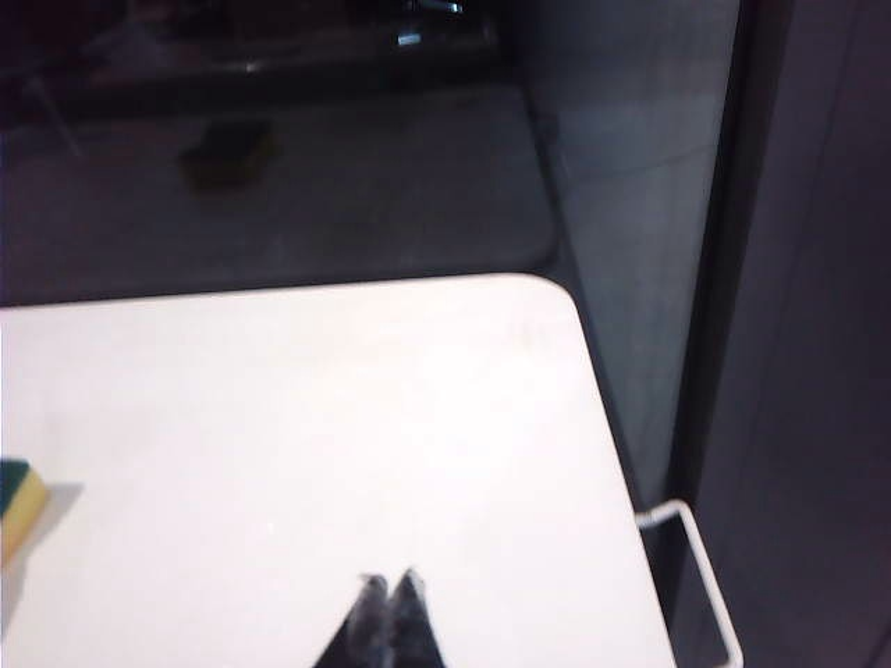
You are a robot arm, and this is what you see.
**How far in front of the tool tip does the sponge at (22, 490) sit along the gripper's pointing direction, ignoring sideways offset (millimetres)?**
160 mm along the approach axis.

**Give the horizontal offset in the image from the fingertips to the sponge at (22, 490). (Unit: millimetres)**
208 mm left.

